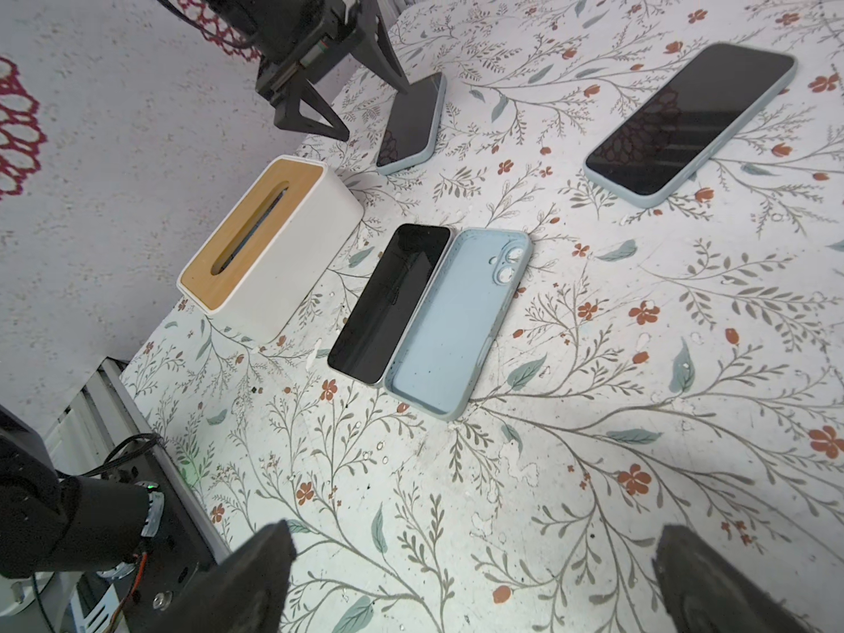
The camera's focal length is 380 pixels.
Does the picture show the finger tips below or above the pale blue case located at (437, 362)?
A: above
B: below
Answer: B
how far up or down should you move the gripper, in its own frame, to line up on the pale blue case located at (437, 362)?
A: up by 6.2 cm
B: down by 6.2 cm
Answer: B
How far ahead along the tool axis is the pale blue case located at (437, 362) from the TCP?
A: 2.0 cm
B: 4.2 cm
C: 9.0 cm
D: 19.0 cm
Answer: D
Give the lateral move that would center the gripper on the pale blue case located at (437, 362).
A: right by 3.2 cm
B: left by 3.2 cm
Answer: B
